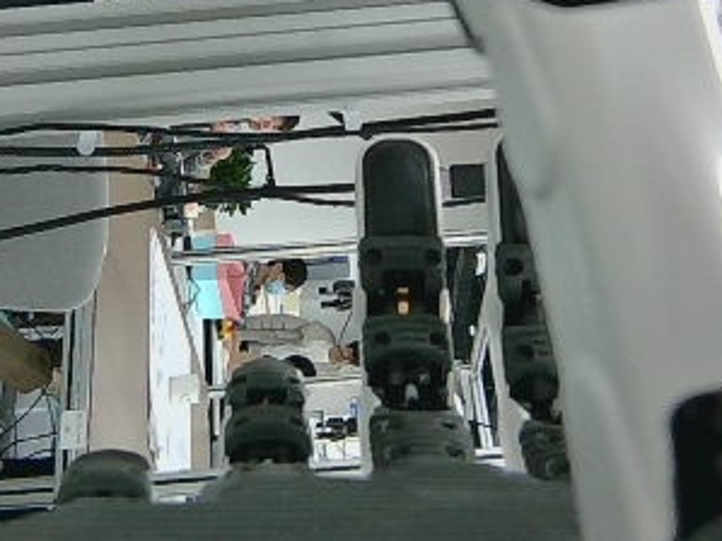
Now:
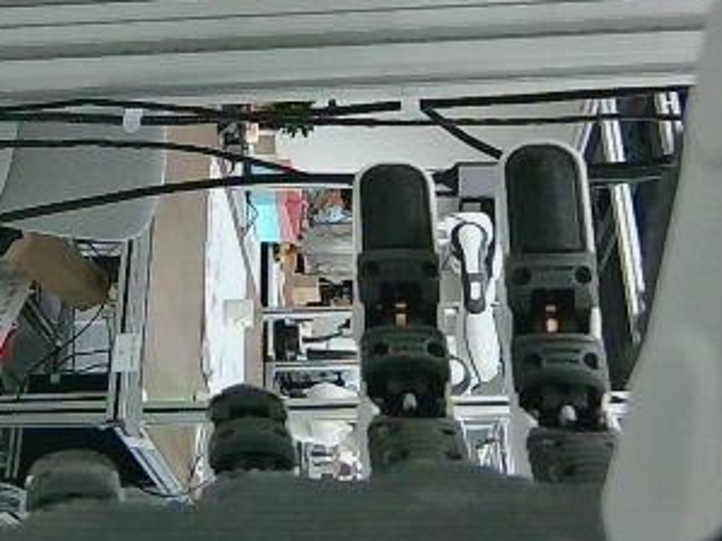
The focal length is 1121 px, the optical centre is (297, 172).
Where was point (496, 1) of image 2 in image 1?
[431, 17]
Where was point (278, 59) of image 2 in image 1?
[228, 78]
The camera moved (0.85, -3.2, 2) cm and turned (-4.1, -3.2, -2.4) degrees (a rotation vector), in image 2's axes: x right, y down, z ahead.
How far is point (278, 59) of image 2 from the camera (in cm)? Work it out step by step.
Match in image 1: (228, 78)
Lens distortion: small
Without the rotation = (228, 78) rotated by (4.1, 3.2, 2.4) degrees = (296, -5)
Parallax in y = -5 - 59 = -64 px
Pixels from centre = -5 - 172 = -177 px
Depth = (focal length * move down - pixels from centre * move ahead) / parallax = (1121 * (-3.2) - (-177) * 2) / (-64) = (-3587.2 - (-354)) / (-64) = -3233.2 / (-64) = 50.5 cm
